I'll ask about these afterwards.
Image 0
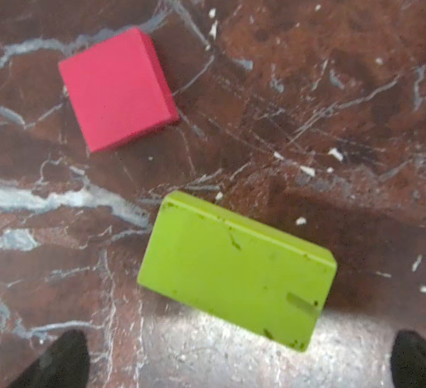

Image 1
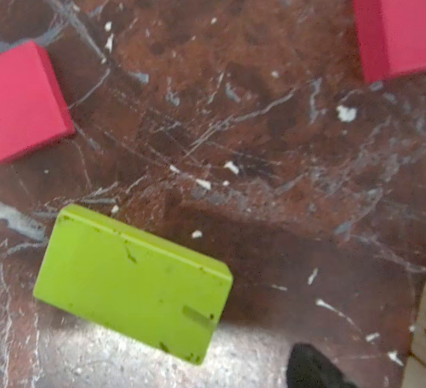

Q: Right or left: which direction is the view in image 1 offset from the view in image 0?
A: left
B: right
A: B
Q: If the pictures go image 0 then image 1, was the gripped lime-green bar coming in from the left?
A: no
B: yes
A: A
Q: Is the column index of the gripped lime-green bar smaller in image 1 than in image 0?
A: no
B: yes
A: B
